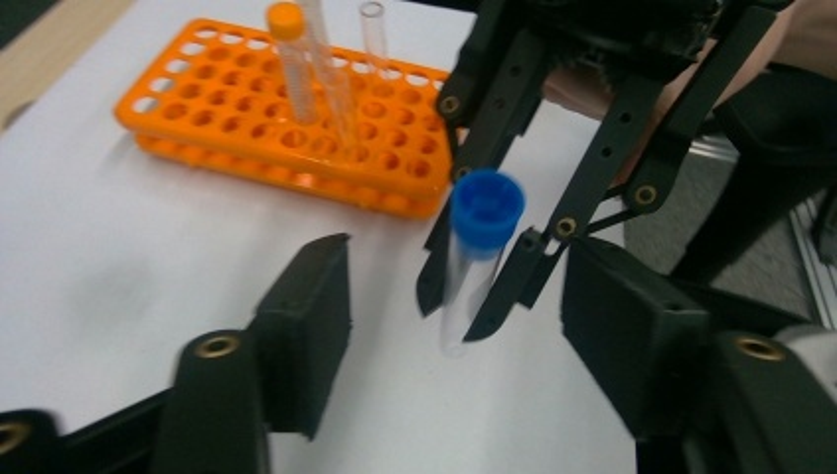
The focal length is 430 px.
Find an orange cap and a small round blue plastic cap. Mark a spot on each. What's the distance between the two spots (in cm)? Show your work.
Orange cap: at (287, 18), depth: about 23.4 cm
Small round blue plastic cap: at (486, 198), depth: about 10.6 cm
Gap across the image: about 14.2 cm
Depth gap = 23.4 - 10.6 = 12.8 cm
Distance = sqrt(gap across the image^2 + depth gap^2) = sqrt(14.2^2 + 12.8^2) = 19.1 cm
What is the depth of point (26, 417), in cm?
5.7
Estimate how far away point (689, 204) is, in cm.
119.4
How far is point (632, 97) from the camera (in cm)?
11.7
